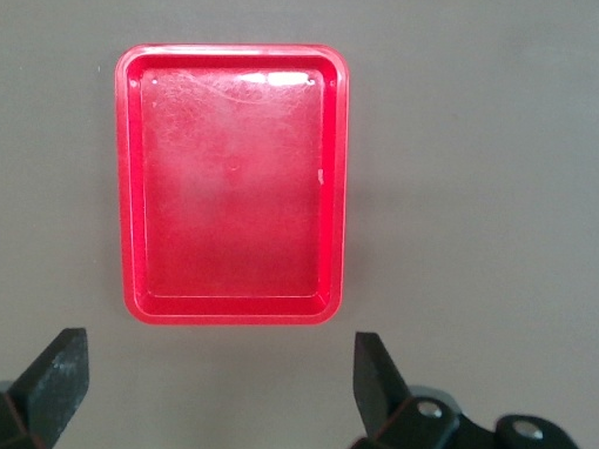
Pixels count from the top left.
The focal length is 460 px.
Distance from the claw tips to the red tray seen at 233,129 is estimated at 40.2cm.
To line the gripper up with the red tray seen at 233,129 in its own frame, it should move 1.2cm to the left and 7.0cm up.
